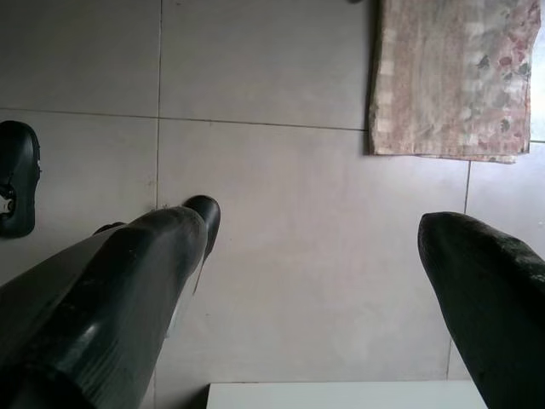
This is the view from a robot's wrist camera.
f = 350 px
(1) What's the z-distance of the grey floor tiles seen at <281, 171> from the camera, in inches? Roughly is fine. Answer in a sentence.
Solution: In this image, the depth of the grey floor tiles seen at <281, 171> is roughly 25 in.
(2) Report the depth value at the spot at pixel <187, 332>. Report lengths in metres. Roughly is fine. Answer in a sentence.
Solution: Along the camera's viewing axis, the spot at pixel <187, 332> is 0.64 m out.
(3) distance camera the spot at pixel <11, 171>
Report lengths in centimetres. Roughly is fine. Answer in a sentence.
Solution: Looking through the camera, the spot at pixel <11, 171> is about 57 cm away.
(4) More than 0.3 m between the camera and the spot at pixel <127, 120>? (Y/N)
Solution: Y
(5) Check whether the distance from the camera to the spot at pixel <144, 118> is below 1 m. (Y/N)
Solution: Y
